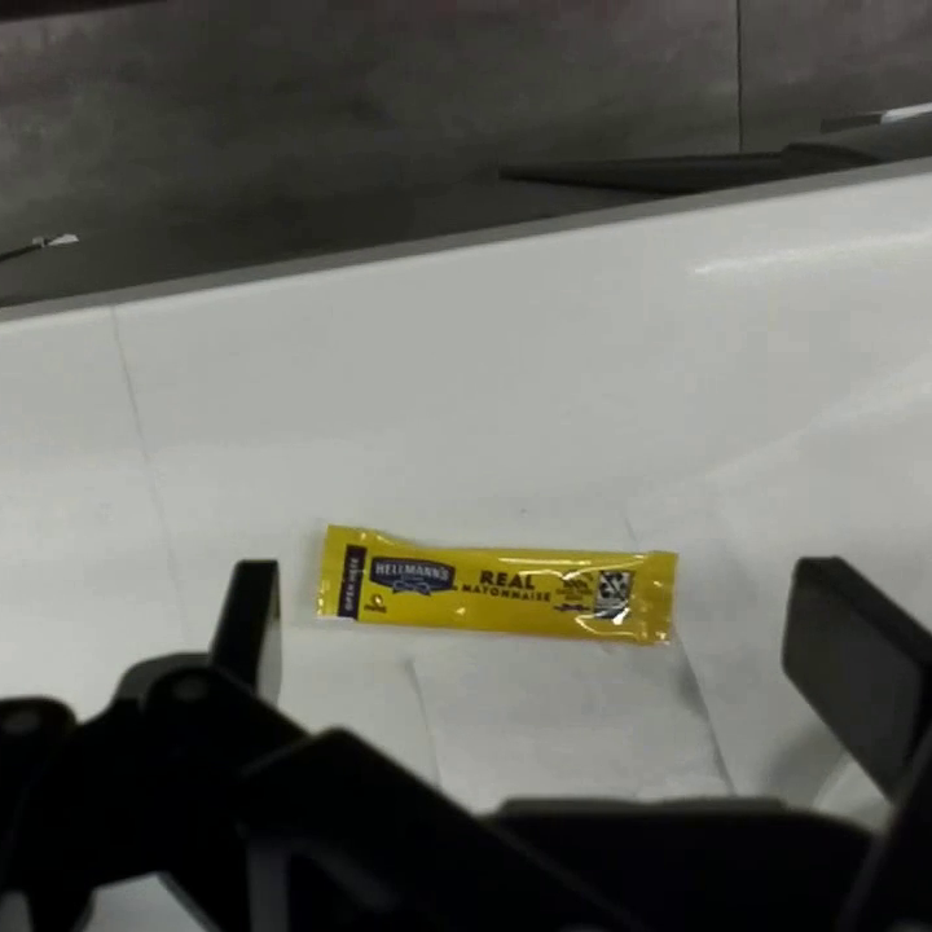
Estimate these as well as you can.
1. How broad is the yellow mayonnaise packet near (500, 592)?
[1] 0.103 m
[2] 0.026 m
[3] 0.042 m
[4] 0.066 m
2
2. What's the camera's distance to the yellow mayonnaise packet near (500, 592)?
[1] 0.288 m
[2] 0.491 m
1
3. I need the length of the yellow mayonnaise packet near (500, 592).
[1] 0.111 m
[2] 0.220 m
1
